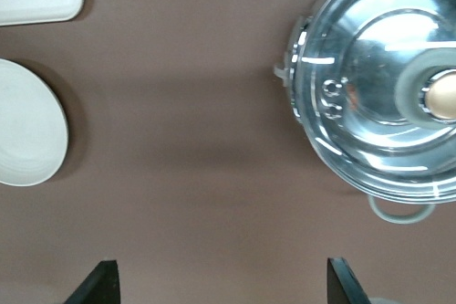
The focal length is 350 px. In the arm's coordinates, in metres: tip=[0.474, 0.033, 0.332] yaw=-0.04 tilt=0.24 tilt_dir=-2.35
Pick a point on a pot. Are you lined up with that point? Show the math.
Pot: pixel (419, 68)
Spot straight below the gripper: (276, 109)
Offset right in the image ≈ 0.127 m
Offset up in the image ≈ 0.074 m
Image right, in the arm's axes = (cos(yaw), sin(yaw)) = (cos(-0.04), sin(-0.04)) = (0.999, -0.040)
Image up, in the arm's axes = (-sin(yaw), cos(yaw)) = (0.040, 0.999)
Move = offset right × image right + offset up × image up = 0.127 × (0.999, -0.040) + 0.074 × (0.040, 0.999) = (0.130, 0.069) m
Target = tip + move = (0.474, 0.033) + (0.130, 0.069) = (0.604, 0.102) m
Distance to move = √(0.130² + 0.069²) = 0.147 m
Lined up (within 0.02 m)? 0.147 ≥ 0.02, so no
